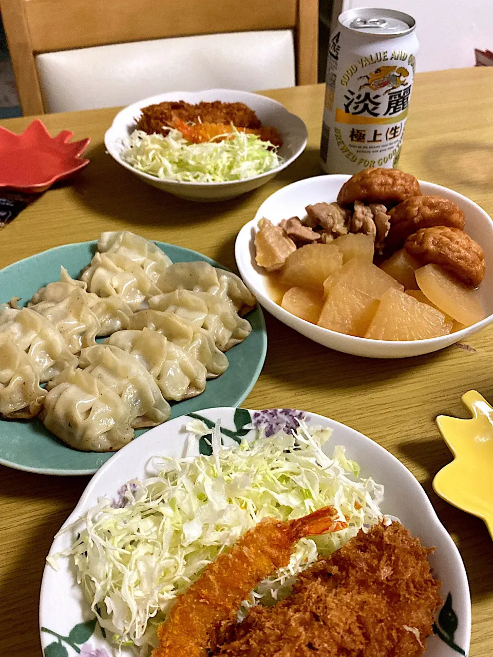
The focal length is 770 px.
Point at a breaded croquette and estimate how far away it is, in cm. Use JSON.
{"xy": [194, 115], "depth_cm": 74.0}
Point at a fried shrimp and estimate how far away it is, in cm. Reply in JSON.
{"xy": [223, 131], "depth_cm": 71.8}
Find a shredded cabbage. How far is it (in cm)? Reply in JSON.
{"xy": [209, 523], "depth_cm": 45.7}
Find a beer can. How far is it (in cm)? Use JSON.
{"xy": [367, 89], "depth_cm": 62.6}
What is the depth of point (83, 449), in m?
0.49
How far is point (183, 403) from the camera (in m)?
0.53
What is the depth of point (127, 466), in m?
0.47
